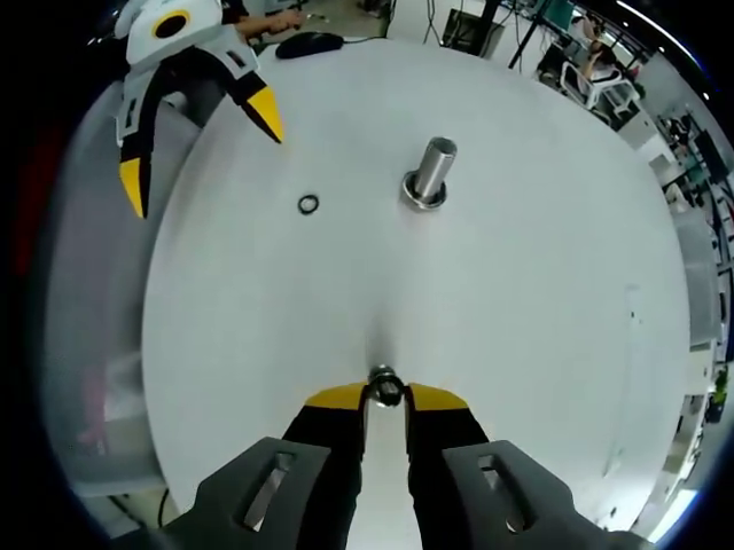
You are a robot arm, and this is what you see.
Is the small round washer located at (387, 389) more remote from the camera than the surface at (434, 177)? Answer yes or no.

No

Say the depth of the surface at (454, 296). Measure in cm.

18.0 cm

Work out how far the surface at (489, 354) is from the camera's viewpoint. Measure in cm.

17.2 cm

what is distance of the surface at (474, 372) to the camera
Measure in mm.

168 mm

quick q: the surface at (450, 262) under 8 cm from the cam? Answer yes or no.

No

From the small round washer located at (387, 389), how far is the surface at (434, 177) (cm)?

13.9 cm

